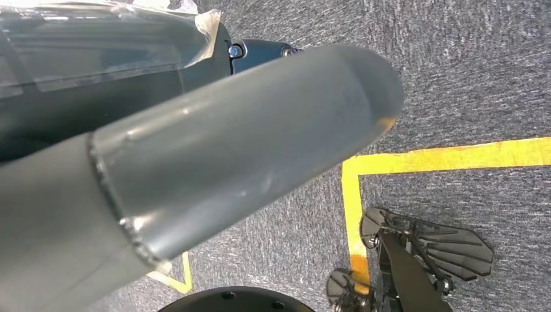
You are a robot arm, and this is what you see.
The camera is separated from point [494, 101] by 368 mm.
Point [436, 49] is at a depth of 402 mm.
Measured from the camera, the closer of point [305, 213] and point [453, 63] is point [453, 63].
